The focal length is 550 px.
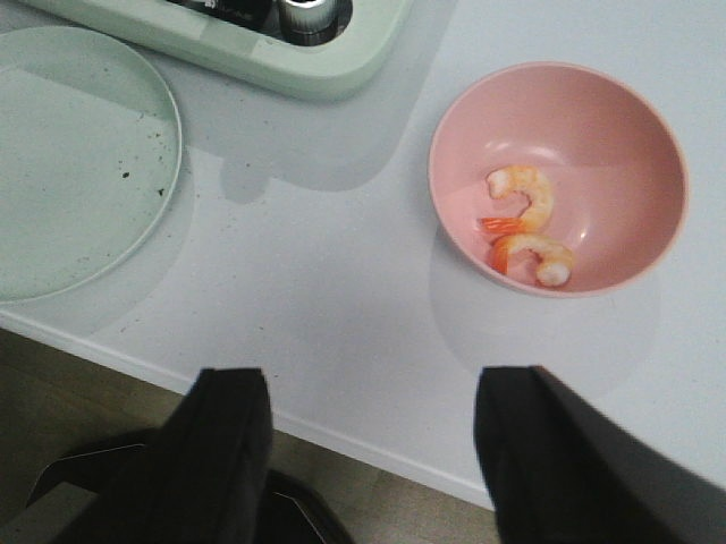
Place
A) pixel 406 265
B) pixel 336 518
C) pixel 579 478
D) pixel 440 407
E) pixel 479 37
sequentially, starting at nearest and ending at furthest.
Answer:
pixel 579 478 < pixel 440 407 < pixel 406 265 < pixel 479 37 < pixel 336 518

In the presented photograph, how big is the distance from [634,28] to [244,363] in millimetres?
348

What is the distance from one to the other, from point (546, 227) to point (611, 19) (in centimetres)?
17.4

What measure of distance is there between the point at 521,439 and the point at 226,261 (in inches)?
10.84

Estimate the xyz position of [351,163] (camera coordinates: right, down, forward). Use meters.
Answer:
(-0.011, -0.063, 0.361)

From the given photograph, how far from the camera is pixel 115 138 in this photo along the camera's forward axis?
0.358 metres

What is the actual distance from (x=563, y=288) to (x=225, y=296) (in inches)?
7.66

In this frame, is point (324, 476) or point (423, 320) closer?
point (423, 320)

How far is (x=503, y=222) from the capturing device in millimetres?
330

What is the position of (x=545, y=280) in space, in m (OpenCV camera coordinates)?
(0.099, 0.011, 0.309)

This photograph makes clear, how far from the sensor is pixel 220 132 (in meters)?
0.366

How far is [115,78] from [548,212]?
0.292 meters

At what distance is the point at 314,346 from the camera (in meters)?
0.325

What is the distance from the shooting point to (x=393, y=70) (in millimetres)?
381

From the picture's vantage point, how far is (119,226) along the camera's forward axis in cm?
33.9

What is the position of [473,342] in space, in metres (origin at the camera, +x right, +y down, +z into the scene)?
(0.062, 0.048, 0.325)

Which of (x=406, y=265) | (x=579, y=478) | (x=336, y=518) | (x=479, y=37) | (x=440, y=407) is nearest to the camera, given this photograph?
(x=579, y=478)

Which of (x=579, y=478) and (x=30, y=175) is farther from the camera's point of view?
(x=30, y=175)

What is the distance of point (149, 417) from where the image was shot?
41.55 inches

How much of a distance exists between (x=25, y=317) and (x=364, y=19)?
261 millimetres

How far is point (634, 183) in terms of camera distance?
12.48 inches

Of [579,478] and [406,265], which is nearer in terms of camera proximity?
[579,478]

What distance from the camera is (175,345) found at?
0.323m
